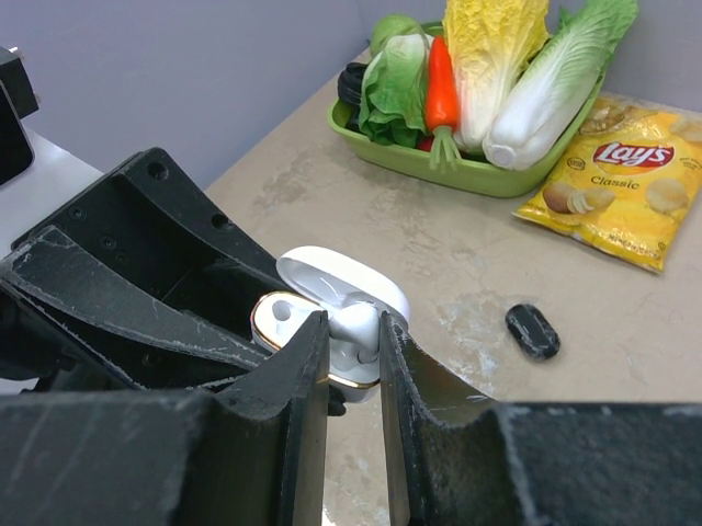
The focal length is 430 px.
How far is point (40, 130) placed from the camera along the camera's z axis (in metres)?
0.583

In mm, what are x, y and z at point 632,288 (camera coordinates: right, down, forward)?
(300, 21, 470)

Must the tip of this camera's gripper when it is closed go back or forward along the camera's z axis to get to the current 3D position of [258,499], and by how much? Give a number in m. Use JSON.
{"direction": "back", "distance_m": 0.097}

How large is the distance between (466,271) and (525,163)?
0.143 metres

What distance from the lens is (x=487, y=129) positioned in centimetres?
51.9

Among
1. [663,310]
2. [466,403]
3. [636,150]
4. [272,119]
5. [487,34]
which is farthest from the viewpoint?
[272,119]

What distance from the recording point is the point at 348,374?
0.489ft

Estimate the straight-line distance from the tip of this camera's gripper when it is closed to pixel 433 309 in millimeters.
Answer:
383

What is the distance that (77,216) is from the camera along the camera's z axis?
0.526 ft

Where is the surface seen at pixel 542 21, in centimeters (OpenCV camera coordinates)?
(22.4, -30.4, 52.2)

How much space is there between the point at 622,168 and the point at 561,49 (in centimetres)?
16.2

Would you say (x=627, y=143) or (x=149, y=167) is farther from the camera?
(x=627, y=143)

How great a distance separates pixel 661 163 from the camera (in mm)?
512

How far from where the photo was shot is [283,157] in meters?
0.761

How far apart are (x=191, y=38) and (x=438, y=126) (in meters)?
0.434

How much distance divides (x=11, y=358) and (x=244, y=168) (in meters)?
0.584

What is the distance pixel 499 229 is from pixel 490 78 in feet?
0.606

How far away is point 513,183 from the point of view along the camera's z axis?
53.5 centimetres

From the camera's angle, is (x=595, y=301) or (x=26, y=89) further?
(x=595, y=301)

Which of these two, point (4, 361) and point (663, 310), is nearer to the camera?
point (4, 361)

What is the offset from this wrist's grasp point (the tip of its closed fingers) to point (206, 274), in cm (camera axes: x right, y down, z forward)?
(-6.4, -1.6, 3.6)

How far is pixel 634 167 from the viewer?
0.523 metres

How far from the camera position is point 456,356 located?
1.577 feet

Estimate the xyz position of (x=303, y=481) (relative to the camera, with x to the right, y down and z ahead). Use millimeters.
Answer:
(-9, 34, 68)

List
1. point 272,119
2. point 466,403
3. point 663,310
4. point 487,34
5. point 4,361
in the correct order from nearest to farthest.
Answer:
point 466,403 → point 4,361 → point 663,310 → point 487,34 → point 272,119

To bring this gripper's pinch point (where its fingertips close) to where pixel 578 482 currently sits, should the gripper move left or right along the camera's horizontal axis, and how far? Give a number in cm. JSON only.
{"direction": "right", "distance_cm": 1.7}

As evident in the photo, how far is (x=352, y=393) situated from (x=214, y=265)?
3.06 inches
